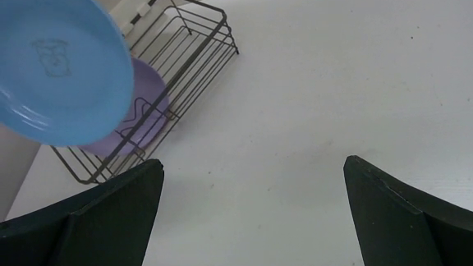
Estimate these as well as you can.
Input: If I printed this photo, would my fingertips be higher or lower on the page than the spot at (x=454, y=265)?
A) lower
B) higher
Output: B) higher
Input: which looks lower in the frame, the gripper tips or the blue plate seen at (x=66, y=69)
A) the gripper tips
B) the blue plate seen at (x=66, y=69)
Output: A) the gripper tips
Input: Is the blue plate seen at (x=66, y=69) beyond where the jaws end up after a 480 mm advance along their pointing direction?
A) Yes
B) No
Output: B) No
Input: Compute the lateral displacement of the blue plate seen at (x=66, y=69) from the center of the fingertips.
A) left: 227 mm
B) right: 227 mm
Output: A) left: 227 mm
